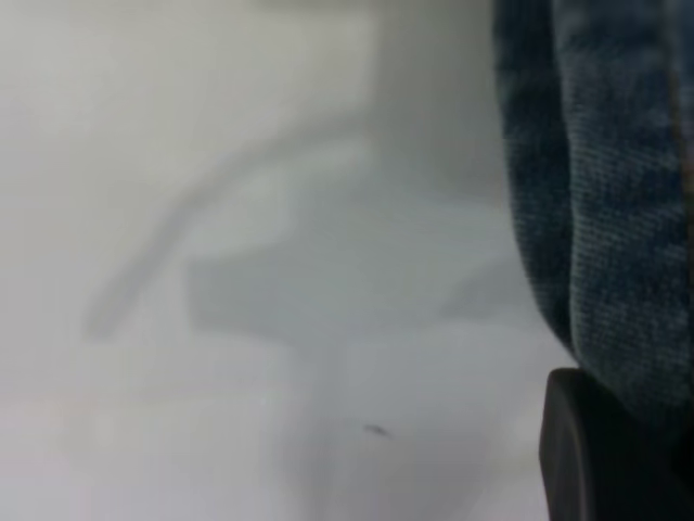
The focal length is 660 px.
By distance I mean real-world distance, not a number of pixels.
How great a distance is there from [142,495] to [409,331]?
87mm

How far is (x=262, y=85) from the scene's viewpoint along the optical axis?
146 mm

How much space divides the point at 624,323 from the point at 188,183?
0.320ft

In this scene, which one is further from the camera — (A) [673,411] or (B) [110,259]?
(B) [110,259]

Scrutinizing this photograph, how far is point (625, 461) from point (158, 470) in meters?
0.128

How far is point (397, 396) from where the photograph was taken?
0.173m

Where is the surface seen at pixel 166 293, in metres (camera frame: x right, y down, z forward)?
(-0.046, 0.006, 0.163)

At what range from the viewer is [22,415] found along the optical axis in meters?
0.174

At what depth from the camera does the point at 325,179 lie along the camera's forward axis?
0.154m

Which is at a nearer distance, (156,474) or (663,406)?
(663,406)

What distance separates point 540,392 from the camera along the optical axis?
0.565 feet

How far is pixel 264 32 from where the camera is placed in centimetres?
14.3

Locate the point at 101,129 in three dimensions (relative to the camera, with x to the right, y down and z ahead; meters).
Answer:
(-0.056, -0.031, 0.150)

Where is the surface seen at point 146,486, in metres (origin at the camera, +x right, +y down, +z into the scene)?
(-0.056, 0.060, 0.182)

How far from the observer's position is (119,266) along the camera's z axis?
161mm

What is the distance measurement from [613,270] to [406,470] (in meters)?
0.089

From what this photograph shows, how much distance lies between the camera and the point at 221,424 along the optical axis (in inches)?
6.90

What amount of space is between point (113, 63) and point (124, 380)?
78 mm

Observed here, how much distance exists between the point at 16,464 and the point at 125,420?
33 millimetres

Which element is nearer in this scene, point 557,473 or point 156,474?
point 557,473

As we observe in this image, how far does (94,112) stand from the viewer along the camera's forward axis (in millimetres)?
148
